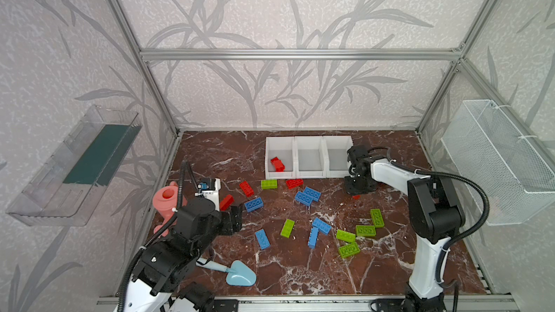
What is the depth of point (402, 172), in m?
0.63
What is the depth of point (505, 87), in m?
0.81
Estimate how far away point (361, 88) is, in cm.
111.3
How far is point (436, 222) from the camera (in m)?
0.54
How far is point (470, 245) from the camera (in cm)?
92.7
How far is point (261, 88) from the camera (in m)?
1.10
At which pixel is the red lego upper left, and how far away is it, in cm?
(248, 191), 99.8 cm
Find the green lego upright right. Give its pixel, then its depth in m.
(378, 222), 0.916 m
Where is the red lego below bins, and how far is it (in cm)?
(292, 183), 102.1 cm
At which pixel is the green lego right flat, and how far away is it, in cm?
(361, 229), 89.6 cm
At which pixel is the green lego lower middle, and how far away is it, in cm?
(341, 235), 89.8 cm
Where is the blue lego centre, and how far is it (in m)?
(323, 226), 0.913 m
